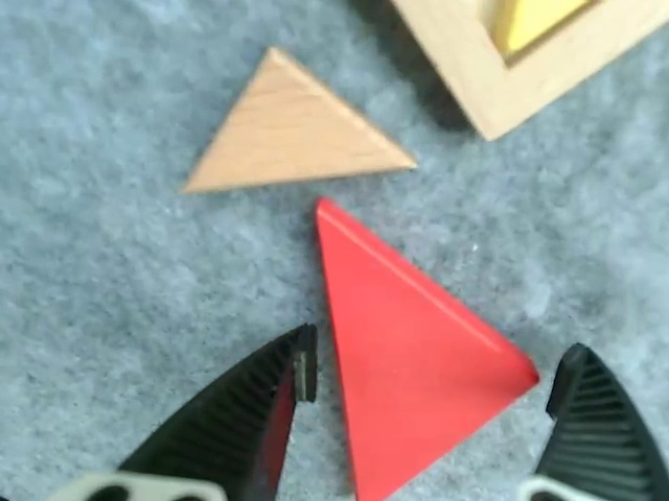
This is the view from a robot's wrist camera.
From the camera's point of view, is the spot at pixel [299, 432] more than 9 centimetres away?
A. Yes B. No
A

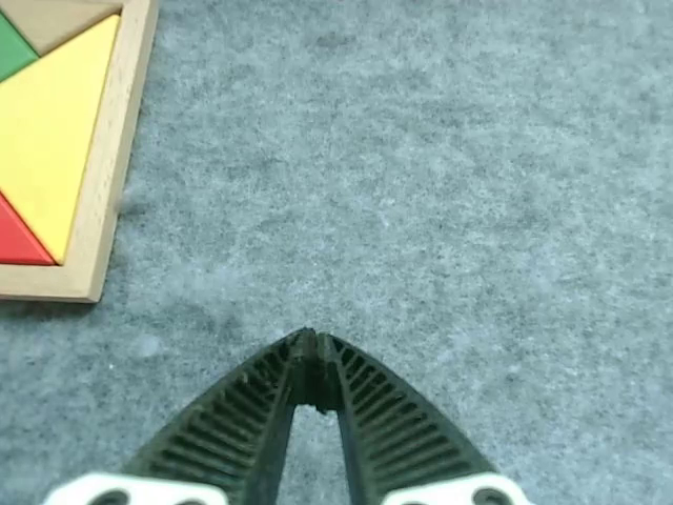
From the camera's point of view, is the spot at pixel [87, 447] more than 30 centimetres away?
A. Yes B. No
B

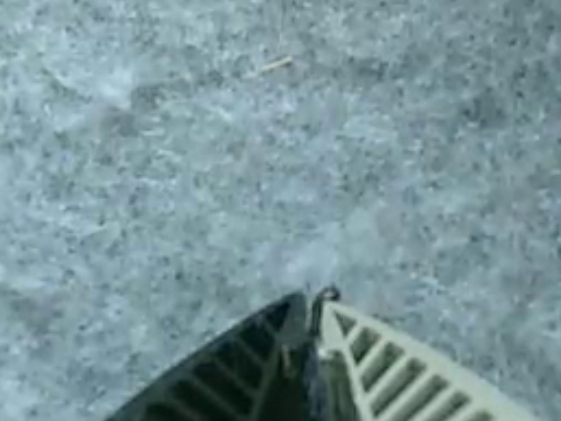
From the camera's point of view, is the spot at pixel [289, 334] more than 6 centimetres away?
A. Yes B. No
A

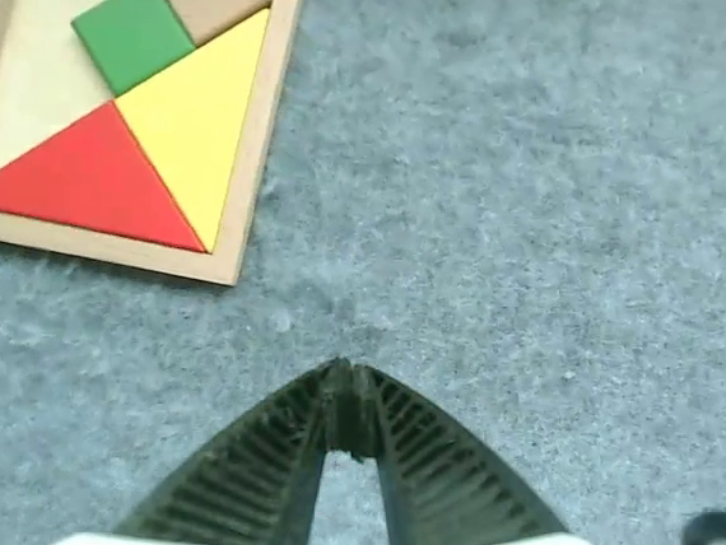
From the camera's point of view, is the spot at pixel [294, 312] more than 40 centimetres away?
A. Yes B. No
B

